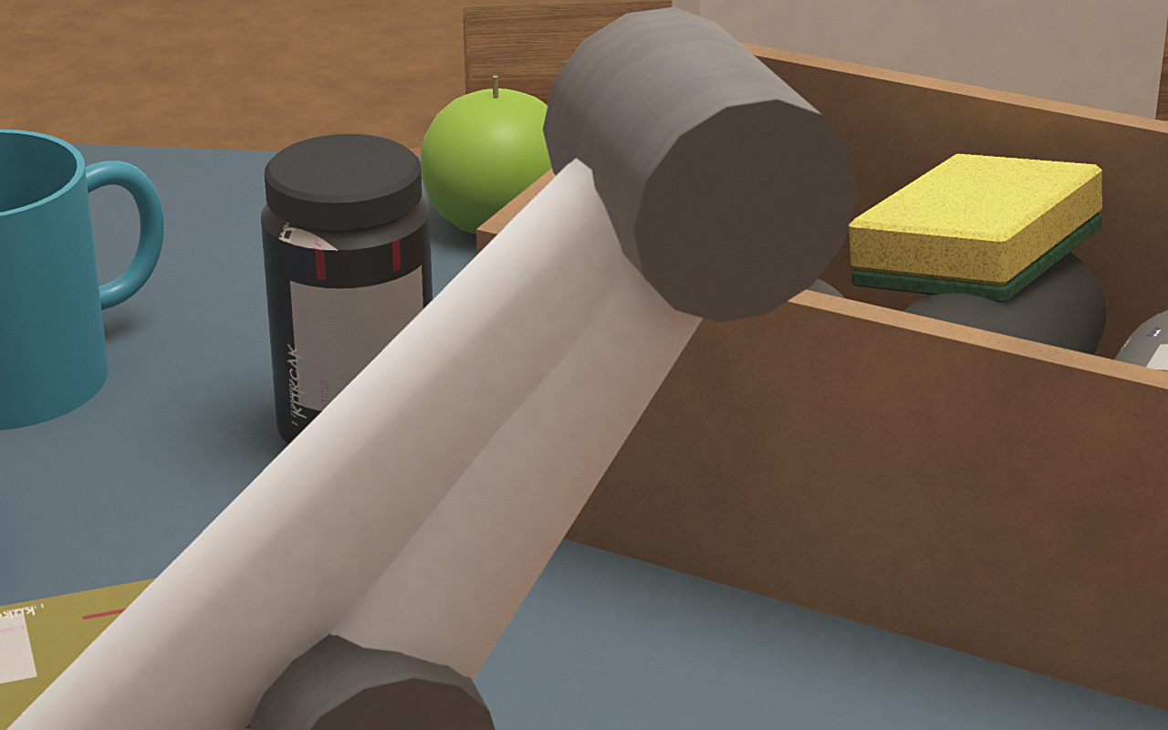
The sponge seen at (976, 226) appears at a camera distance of 34 inches.
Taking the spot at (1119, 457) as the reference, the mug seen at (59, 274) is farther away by 7 inches.
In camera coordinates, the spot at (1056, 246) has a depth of 35 inches.
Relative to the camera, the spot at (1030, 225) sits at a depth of 34 inches.
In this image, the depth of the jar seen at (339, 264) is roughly 35 inches.
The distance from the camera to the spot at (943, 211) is 34 inches.
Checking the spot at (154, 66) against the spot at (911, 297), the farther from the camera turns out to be the spot at (154, 66).
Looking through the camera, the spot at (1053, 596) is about 32 inches away.
